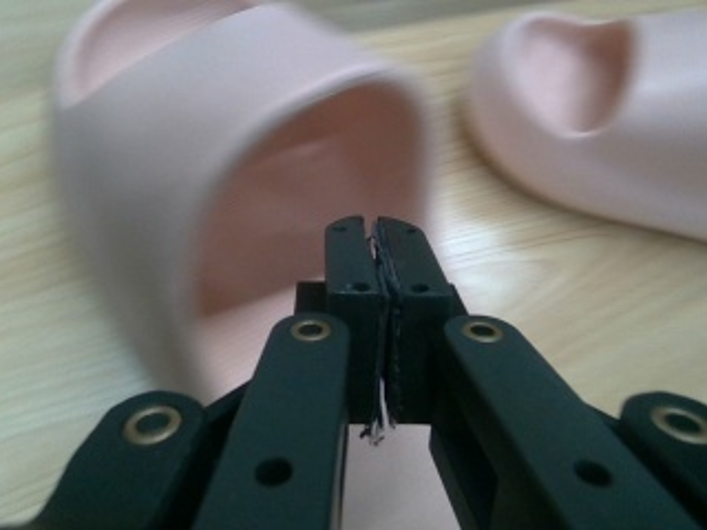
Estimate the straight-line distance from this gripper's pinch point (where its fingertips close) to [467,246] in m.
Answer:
0.102

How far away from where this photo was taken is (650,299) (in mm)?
205

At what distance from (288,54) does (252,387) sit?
0.310 ft

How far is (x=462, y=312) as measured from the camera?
9.2 cm

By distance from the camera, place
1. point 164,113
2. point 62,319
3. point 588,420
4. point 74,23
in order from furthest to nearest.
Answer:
point 74,23
point 62,319
point 164,113
point 588,420

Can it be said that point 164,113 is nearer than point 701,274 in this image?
Yes

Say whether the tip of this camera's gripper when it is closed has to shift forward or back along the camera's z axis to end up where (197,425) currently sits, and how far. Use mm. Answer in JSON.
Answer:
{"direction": "back", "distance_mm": 48}

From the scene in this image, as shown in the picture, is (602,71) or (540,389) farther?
(602,71)

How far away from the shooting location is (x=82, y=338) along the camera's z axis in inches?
5.88

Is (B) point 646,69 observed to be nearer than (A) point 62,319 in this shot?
No

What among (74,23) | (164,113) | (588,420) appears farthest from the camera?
(74,23)

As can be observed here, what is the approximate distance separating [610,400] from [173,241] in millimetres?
163

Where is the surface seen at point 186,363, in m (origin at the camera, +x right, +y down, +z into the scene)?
(-0.050, 0.030, 0.143)

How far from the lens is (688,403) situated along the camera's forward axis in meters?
0.064

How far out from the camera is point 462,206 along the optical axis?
20.9 cm

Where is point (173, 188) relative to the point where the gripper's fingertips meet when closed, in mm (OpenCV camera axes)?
(-44, -14, 6)

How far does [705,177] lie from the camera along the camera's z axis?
19.5 centimetres

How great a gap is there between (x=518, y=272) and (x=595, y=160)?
5.3 centimetres

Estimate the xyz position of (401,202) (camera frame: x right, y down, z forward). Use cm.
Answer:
(1.9, -2.6, 19.7)

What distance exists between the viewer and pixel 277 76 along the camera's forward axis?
0.119m

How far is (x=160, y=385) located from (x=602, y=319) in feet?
0.551

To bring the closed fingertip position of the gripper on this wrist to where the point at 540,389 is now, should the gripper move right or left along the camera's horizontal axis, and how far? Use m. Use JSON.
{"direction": "right", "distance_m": 0.024}

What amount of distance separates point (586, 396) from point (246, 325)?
0.126 meters

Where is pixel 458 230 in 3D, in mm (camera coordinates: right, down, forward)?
(44, -14, 202)

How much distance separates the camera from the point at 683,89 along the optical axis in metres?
0.182

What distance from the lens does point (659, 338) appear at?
0.196 metres

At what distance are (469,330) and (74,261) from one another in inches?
5.56
